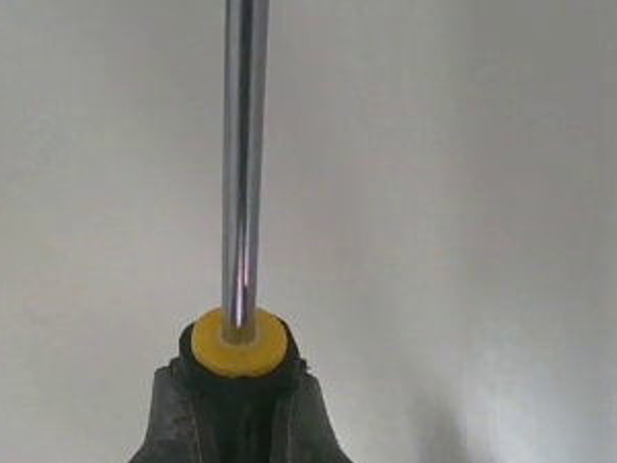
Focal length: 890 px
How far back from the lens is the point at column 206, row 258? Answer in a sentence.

It's about 34.6 cm away.

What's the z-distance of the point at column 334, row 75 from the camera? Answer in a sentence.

The camera is 31.3 cm from the point at column 334, row 75.

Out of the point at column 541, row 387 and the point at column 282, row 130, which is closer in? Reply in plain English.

The point at column 282, row 130, by the look of it.

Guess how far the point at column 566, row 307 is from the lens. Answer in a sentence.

That's 37.3 cm.

